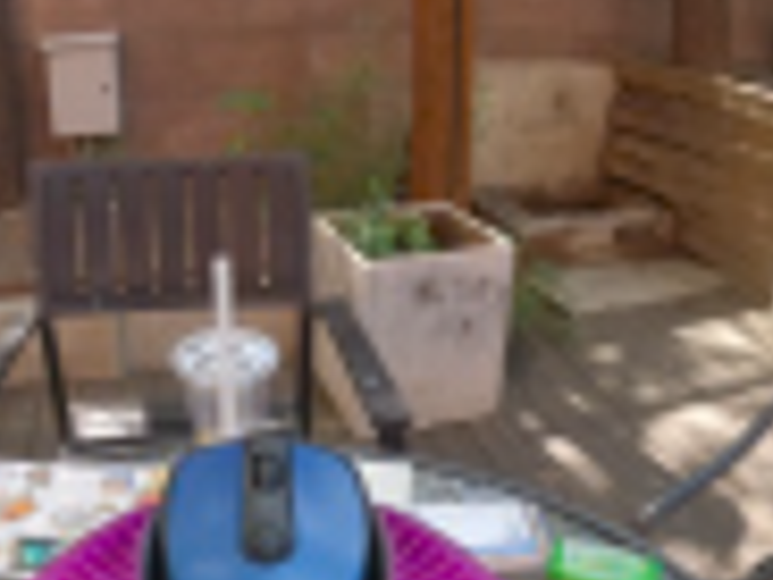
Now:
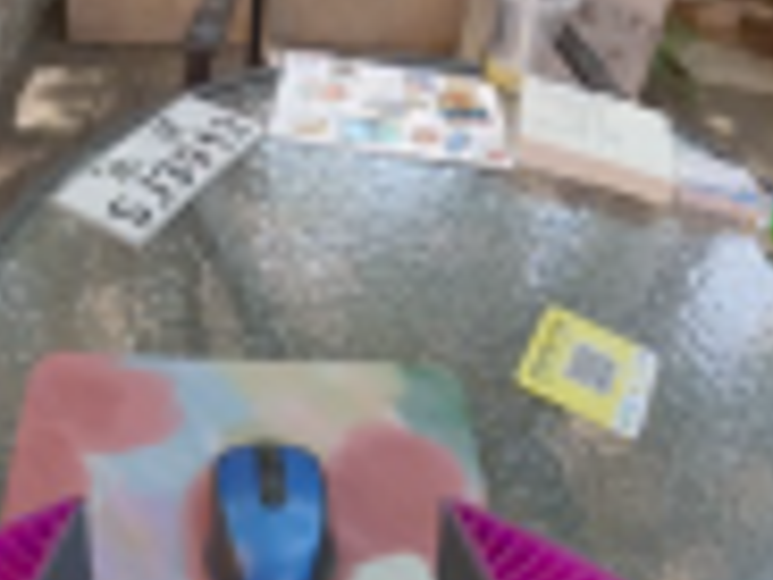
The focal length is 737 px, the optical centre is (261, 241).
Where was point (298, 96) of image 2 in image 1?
out of view
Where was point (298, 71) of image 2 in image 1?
out of view
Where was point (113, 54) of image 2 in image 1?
out of view
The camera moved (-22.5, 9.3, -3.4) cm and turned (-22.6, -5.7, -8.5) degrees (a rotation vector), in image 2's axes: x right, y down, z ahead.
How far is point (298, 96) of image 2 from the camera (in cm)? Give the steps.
Match in image 1: out of view, so can't triangulate
Depth by eye ~ 65.7 cm
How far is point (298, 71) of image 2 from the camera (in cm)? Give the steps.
Match in image 1: out of view, so can't triangulate
Depth by eye ~ 69.3 cm
